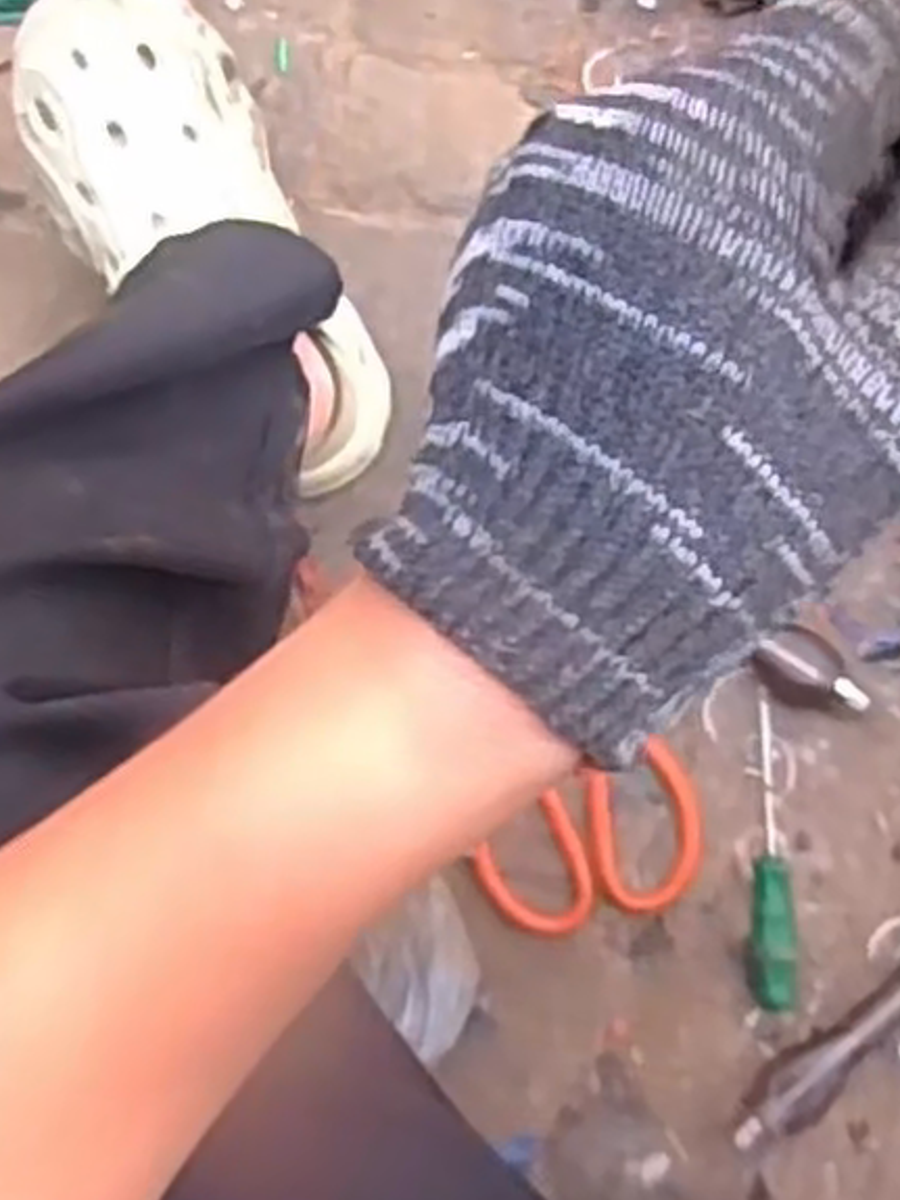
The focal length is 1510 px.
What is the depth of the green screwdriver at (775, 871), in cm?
72.3
